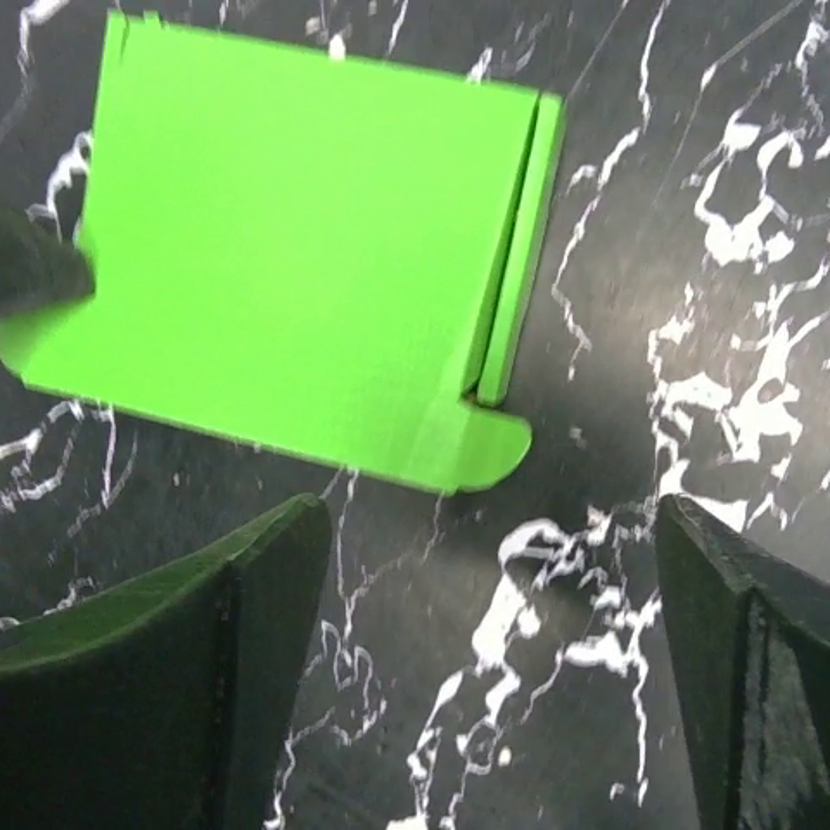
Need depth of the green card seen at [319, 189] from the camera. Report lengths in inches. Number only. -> 7.6
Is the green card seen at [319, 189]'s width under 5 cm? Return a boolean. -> false
